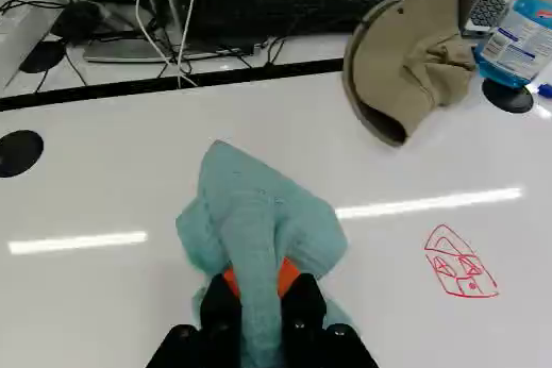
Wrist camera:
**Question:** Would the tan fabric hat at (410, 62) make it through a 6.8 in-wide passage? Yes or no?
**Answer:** No

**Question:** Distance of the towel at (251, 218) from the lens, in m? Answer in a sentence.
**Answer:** From the lens, the towel at (251, 218) is about 0.132 m away.

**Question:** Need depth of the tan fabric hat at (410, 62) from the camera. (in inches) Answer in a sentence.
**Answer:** The estimated depth of the tan fabric hat at (410, 62) from the camera is 16.3 in.

